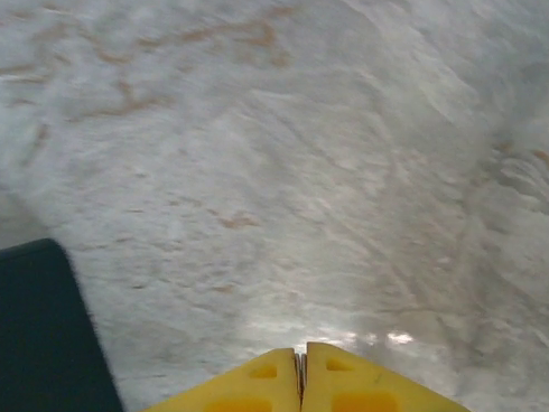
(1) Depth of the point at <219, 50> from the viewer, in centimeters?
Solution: 11.5 cm
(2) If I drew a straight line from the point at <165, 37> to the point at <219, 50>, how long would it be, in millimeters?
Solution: 19 mm
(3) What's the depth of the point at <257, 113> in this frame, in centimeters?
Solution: 11.3 cm
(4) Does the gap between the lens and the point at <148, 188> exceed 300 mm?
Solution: no
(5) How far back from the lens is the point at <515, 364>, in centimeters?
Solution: 9.1 cm
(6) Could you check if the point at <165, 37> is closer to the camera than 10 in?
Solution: yes
